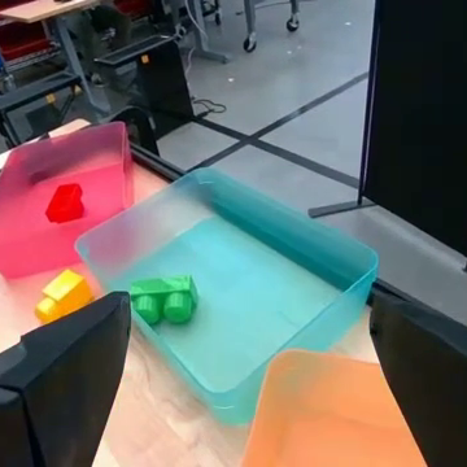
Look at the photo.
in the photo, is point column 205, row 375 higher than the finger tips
no
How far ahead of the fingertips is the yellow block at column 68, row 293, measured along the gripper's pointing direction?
29.4 centimeters
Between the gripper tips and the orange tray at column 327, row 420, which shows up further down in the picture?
the orange tray at column 327, row 420
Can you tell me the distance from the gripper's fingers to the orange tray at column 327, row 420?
25.5 centimeters
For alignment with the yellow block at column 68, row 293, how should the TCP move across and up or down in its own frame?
16.7 centimeters to the left / 15.6 centimeters down
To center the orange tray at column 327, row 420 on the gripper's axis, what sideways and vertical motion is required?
7.4 centimeters to the right / 19.0 centimeters down
